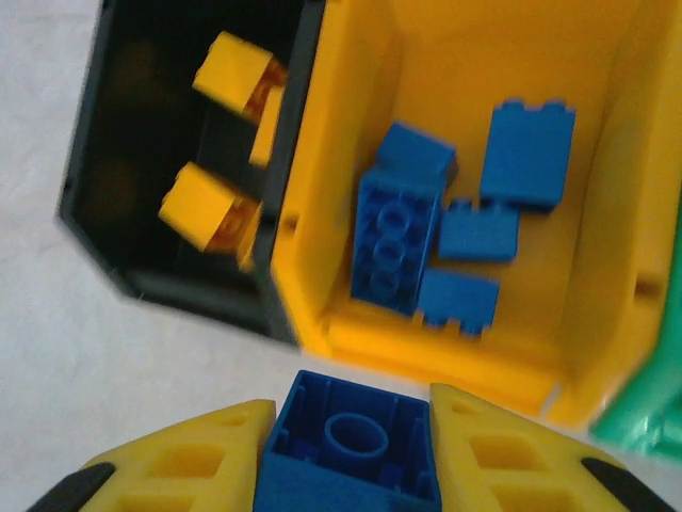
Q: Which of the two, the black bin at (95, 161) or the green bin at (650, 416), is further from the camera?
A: It's the black bin.
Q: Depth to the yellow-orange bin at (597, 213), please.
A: The yellow-orange bin at (597, 213) sits about 6.4 in away.
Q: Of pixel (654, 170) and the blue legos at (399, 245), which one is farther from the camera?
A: The blue legos at (399, 245), by depth.
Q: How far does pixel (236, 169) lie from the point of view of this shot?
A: Roughly 10.1 in.
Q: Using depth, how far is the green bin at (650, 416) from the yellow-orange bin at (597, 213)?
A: 2.9 in
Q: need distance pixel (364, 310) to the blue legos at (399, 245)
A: Close to 1.4 in.
